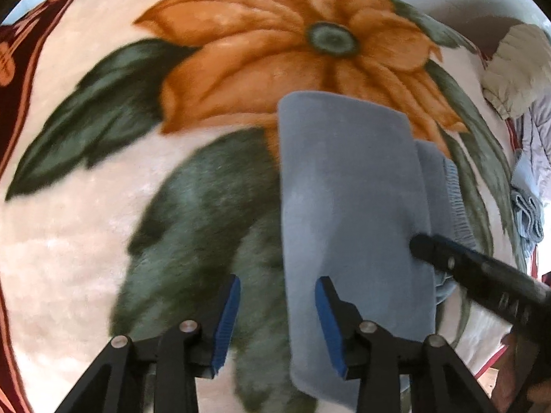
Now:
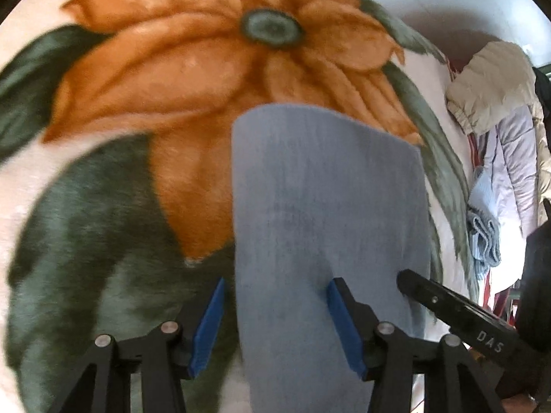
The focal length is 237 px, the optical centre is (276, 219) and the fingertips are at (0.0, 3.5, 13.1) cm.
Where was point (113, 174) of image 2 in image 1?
[242, 158]
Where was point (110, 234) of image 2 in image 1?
[244, 203]
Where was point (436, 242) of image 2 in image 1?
[485, 216]
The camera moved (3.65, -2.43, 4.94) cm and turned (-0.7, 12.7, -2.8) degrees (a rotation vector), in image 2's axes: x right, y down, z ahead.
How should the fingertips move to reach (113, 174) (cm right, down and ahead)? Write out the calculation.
Same point in image 1: (242, 158)
Lens distortion: too large to triangulate
Depth by eye ≈ 11.9 cm
Right of the camera ≈ -10.0 cm
Down from the camera ≈ -2.8 cm
From the fingertips = (right, down, depth) − fingertips = (-10.0, -2.8, 11.9) − (0.0, 3.5, 13.1) = (-10.0, -6.3, -1.2) cm
Between the fingers? no
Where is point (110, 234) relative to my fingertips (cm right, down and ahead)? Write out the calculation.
Same point in image 1: (244, 203)
Lens distortion: too large to triangulate
Depth by eye ≈ 11.3 cm
Right of the camera ≈ -9.7 cm
Down from the camera ≈ 0.8 cm
From the fingertips = (right, down, depth) − fingertips = (-9.7, 0.8, 11.3) − (0.0, 3.5, 13.1) = (-9.7, -2.7, -1.8) cm
Between the fingers? no
